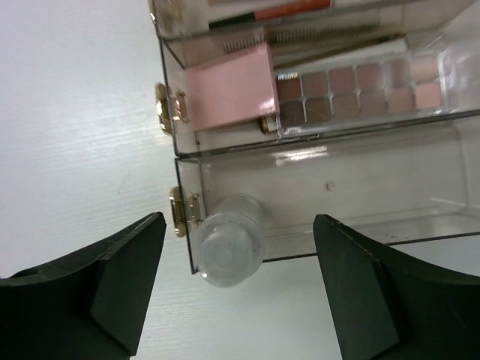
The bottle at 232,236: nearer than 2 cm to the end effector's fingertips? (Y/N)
Y.

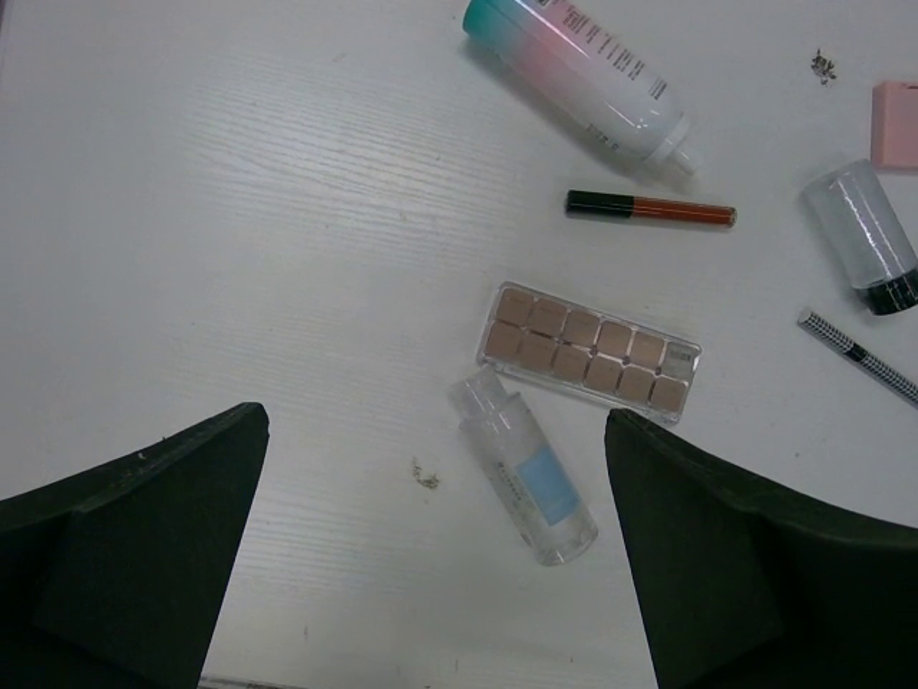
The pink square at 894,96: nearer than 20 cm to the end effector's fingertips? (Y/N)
N.

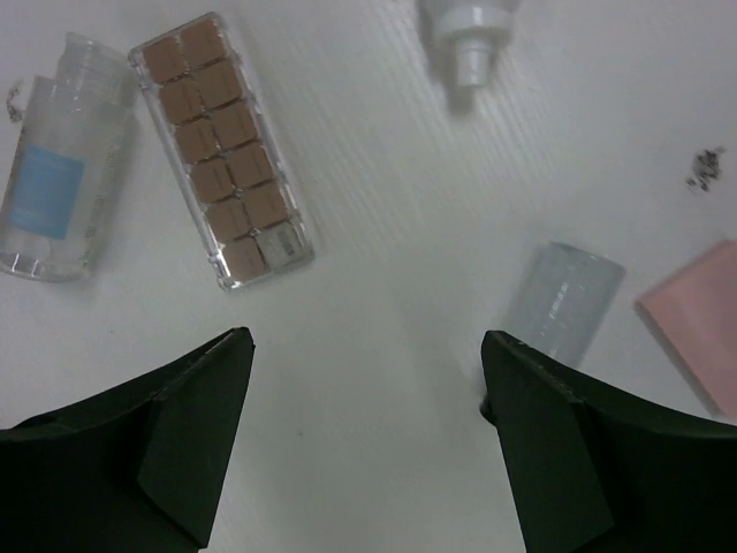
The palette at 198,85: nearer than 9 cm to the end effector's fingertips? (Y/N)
N.

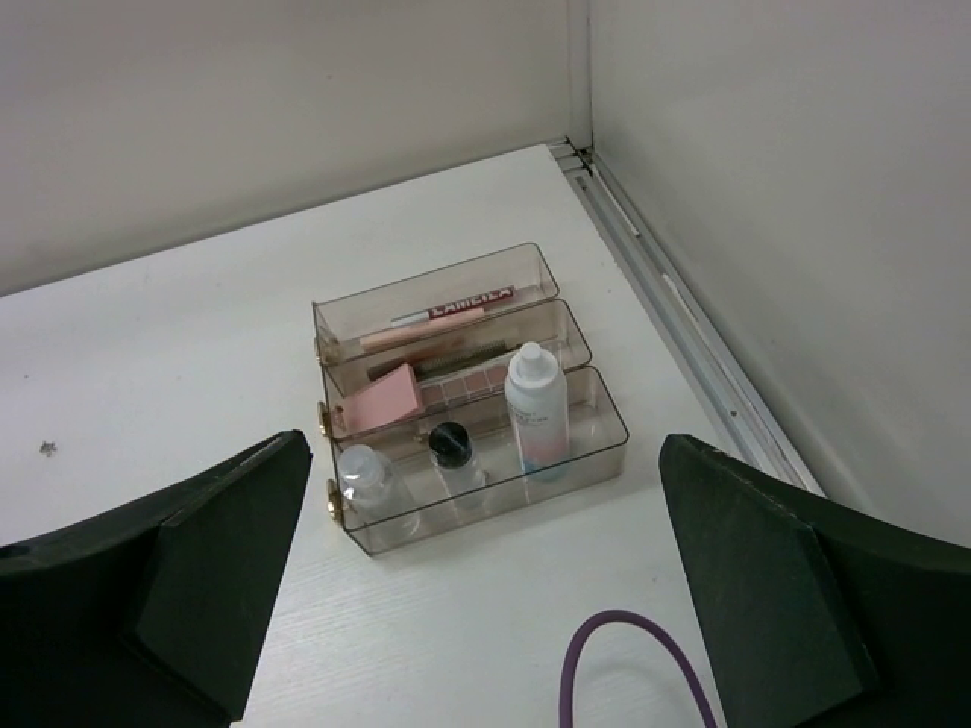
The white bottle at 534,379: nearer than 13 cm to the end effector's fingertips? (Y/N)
N.

